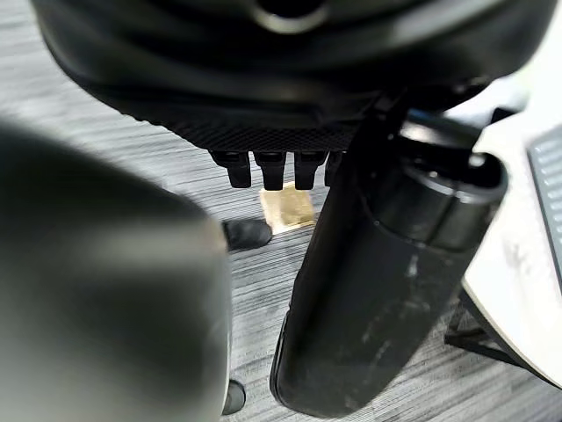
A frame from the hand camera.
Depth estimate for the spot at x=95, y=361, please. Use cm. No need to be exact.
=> 7 centimetres
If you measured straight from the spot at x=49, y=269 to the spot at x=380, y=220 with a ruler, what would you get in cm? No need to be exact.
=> 8 centimetres
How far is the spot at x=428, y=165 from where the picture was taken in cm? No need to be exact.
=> 4 centimetres
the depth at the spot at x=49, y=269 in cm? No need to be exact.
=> 7 centimetres
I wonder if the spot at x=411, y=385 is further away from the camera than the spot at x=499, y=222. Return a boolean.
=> true
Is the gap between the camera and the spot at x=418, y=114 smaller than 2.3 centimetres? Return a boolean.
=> false
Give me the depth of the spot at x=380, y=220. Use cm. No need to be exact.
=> 5 centimetres
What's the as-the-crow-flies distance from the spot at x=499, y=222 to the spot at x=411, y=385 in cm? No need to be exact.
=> 52 centimetres
